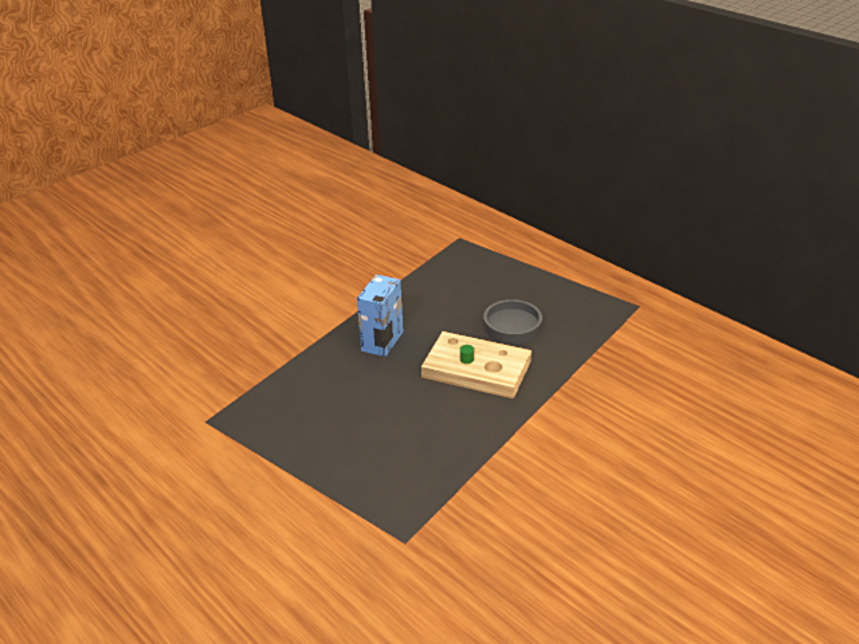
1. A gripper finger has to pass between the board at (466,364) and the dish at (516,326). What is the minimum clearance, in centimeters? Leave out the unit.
2.0
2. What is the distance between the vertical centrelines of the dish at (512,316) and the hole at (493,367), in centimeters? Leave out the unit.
9.1
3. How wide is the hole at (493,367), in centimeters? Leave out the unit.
1.9
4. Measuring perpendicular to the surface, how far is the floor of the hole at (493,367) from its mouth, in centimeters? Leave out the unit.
1.3
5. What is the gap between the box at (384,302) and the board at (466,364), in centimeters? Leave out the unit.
4.7
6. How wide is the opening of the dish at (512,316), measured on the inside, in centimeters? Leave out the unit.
5.7
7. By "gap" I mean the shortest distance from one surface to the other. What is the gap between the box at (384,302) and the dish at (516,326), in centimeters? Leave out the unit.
8.9
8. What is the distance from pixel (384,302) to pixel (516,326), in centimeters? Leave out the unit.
15.8
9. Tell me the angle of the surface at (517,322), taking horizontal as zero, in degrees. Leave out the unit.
0
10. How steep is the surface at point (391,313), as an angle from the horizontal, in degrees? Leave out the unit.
90
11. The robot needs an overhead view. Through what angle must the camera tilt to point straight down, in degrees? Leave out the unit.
53
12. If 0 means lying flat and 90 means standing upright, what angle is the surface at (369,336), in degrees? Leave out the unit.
90
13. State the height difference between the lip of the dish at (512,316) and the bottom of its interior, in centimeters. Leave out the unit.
1.0
